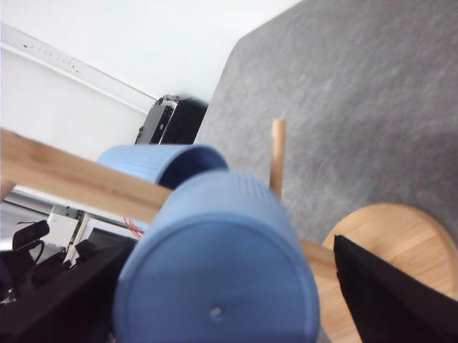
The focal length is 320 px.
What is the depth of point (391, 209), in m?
0.314
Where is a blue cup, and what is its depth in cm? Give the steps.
Position in the image: (217, 271)
Edge pixels: (129, 256), (303, 256)
Size in pixels = 303 - 129 = 174 px
Real size ≈ 4.7 cm
Distance = focal length · real size / size in pixels = 320 · 4.7 / 174 = 8.6 cm
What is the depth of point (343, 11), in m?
0.542
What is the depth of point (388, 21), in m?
0.438
